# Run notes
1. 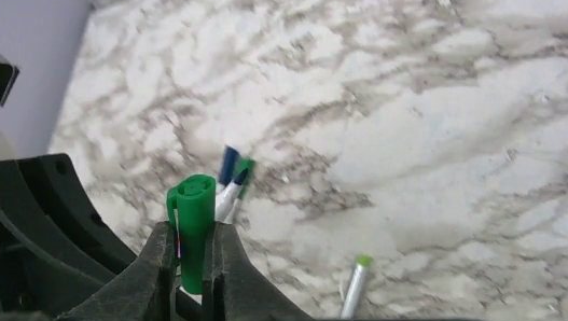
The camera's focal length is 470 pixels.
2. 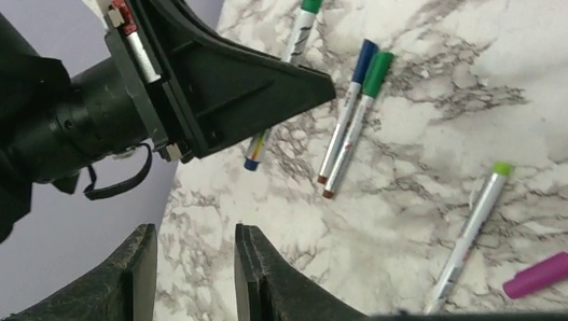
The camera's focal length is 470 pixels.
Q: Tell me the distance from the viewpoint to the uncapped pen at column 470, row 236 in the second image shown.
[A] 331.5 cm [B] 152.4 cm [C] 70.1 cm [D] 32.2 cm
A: D
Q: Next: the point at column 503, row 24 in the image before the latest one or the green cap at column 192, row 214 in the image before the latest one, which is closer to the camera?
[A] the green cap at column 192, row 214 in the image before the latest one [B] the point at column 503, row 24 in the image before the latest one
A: A
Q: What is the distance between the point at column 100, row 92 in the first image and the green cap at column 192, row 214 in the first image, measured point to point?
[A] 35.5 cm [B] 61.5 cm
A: B
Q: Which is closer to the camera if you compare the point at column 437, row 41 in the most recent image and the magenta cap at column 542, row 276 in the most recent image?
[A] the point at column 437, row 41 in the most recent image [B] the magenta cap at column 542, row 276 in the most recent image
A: B
